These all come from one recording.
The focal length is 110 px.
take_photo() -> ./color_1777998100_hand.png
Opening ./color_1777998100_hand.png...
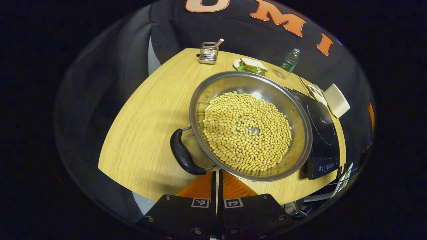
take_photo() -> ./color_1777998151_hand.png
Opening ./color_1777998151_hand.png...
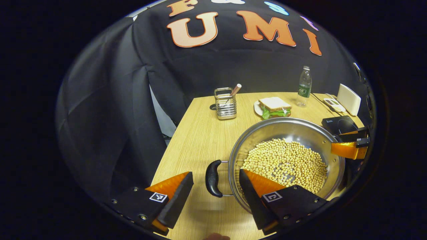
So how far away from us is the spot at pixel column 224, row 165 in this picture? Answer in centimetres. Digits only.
22.7
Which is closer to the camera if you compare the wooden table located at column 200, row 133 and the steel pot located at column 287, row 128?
steel pot
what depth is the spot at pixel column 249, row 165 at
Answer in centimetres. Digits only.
20.4
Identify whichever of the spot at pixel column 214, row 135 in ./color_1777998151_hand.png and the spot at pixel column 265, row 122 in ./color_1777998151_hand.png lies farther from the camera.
spot at pixel column 214, row 135 in ./color_1777998151_hand.png
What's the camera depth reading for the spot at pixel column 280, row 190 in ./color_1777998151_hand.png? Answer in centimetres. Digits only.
6.3
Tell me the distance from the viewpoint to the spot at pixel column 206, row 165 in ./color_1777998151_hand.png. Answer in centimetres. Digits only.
22.4
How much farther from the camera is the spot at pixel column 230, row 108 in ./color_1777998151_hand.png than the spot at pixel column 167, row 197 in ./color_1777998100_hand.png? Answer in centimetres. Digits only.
29.1
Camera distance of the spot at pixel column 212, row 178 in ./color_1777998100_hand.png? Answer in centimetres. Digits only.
11.2
